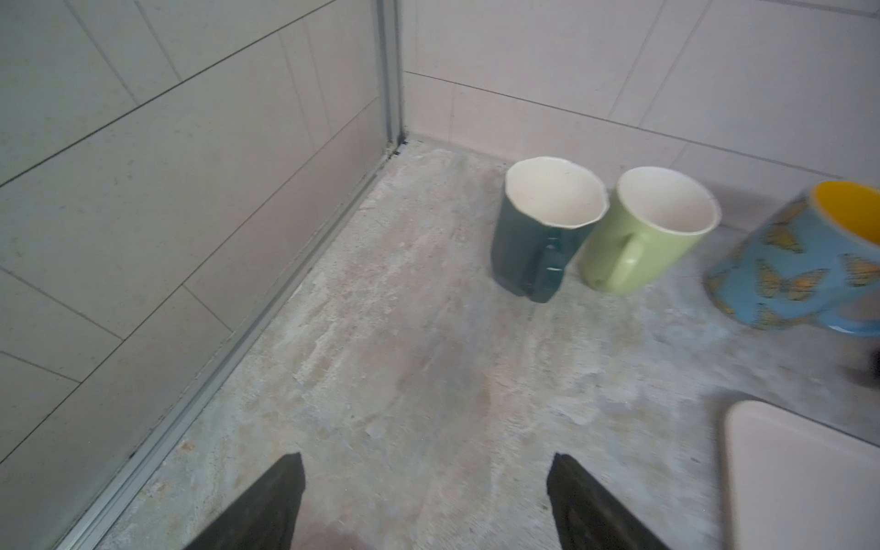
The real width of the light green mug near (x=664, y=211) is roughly 7.9cm.
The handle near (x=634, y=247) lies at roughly 25.1cm from the camera.
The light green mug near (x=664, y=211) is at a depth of 30.1cm.
